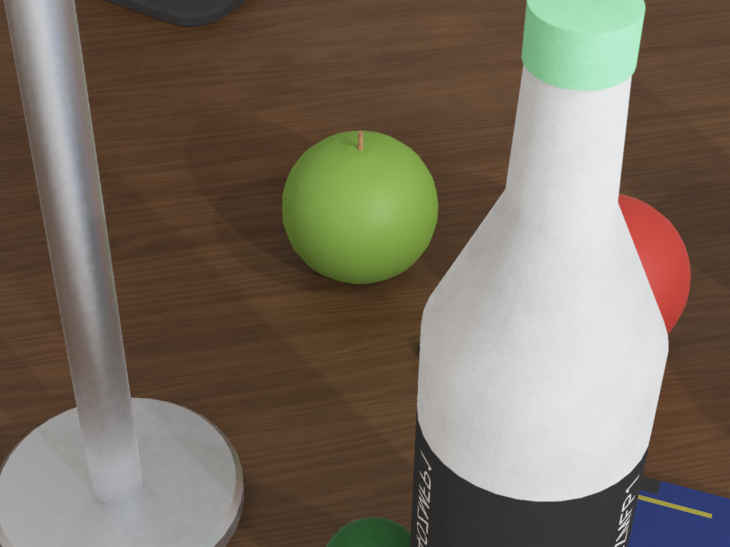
The spot at pixel [684, 199] is at a depth of 79.0 cm.
Judging by eye, the spot at pixel [195, 530] is 59.2 cm from the camera.
The spot at pixel [554, 518] is at a depth of 43.6 cm.
The scene depth at the spot at pixel [87, 526] is 59.3 cm.
Of the two, the spot at pixel [551, 243] and the spot at pixel [272, 107], the farther is the spot at pixel [272, 107].
The camera's distance to the spot at pixel [655, 196] comes out to 79.1 cm.
The spot at pixel [684, 199] and the spot at pixel [554, 518] sit about 39.2 cm from each other.
